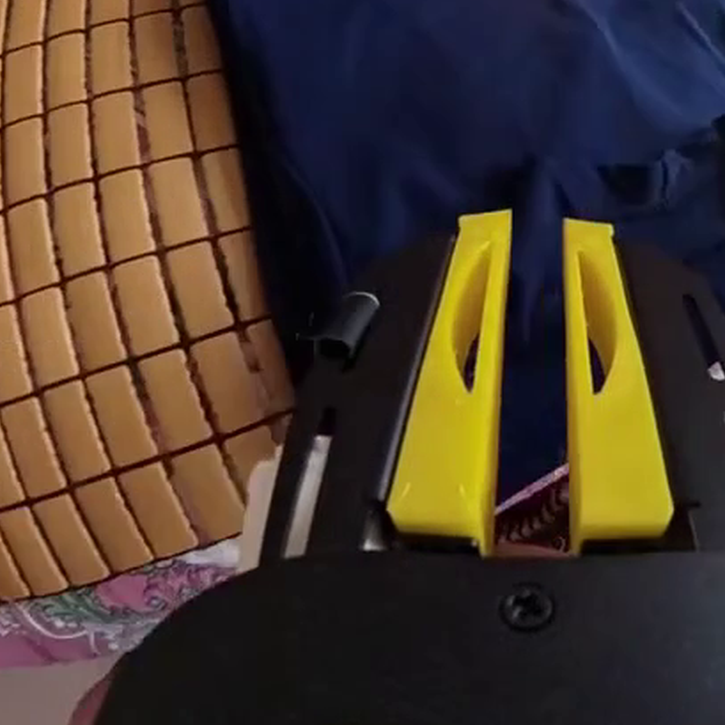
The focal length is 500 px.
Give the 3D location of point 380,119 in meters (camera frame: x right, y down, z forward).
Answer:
(0.004, -0.129, 0.253)

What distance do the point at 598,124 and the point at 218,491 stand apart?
1.005 feet

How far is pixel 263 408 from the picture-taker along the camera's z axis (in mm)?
248

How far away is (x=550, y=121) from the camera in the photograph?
26.6 cm

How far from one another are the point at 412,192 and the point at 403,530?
217 millimetres

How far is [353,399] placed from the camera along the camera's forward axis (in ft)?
0.278

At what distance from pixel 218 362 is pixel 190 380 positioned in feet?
0.053

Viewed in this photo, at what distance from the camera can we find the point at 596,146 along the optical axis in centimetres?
27.0

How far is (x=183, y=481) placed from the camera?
242 millimetres

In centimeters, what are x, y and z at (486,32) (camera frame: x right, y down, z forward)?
(6.7, -20.5, 26.1)

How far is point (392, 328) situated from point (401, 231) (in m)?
0.174

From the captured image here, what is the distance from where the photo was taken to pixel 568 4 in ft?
0.880

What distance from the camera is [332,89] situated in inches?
9.82

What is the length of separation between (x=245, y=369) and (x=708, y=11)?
1.532 feet

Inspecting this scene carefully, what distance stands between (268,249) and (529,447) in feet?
0.564

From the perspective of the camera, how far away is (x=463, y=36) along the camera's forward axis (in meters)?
0.259

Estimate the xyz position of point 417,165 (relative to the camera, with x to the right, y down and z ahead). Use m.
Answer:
(0.026, -0.105, 0.256)

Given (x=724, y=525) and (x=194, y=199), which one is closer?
(x=724, y=525)

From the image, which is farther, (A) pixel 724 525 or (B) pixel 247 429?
(B) pixel 247 429

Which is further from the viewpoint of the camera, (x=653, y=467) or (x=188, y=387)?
(x=188, y=387)

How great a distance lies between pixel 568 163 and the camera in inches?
10.50
